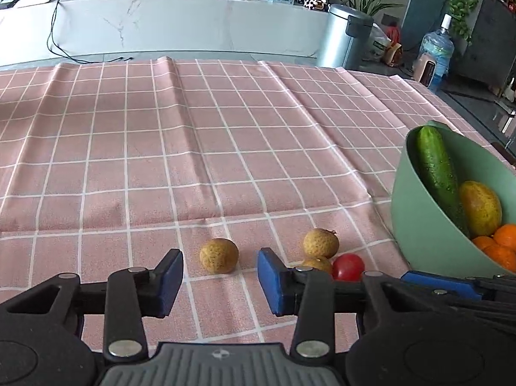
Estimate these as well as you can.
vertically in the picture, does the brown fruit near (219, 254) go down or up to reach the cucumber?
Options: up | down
up

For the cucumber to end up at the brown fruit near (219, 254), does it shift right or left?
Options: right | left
left

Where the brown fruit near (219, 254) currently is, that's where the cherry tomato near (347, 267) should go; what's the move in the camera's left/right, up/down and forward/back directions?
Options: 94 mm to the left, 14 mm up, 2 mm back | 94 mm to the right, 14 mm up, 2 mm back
94 mm to the left, 14 mm up, 2 mm back

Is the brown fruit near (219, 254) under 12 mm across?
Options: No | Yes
No

